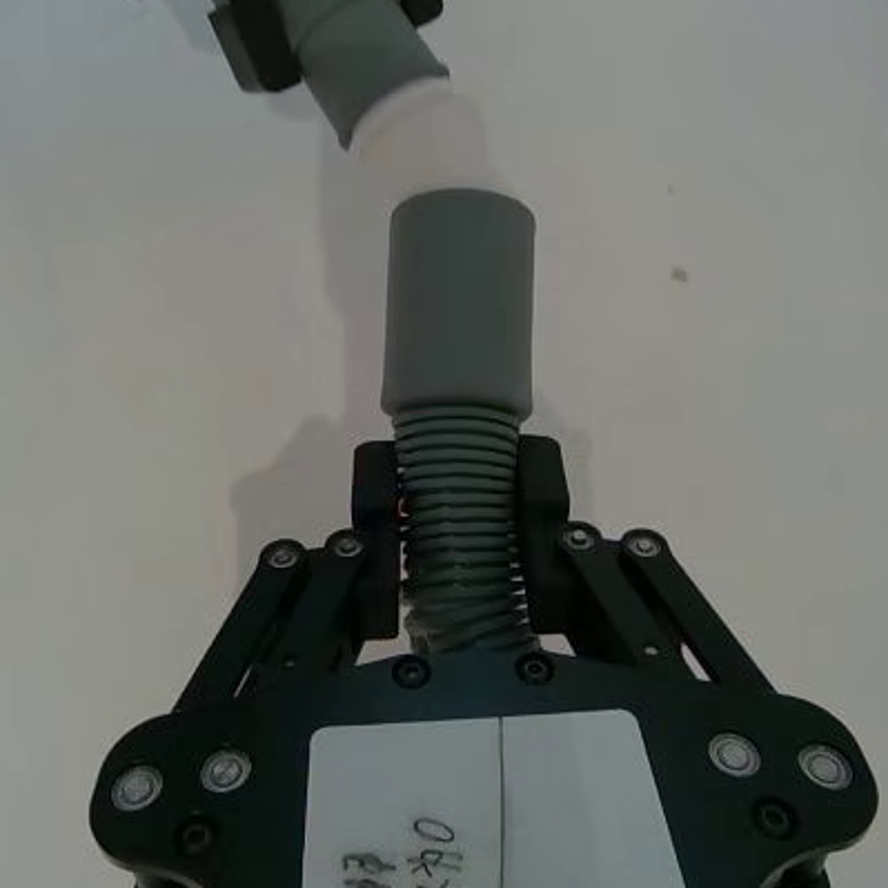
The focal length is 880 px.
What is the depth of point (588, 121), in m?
0.292
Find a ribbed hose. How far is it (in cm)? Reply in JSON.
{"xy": [455, 450], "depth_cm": 15.8}
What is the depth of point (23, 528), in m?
0.219
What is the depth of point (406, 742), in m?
0.106
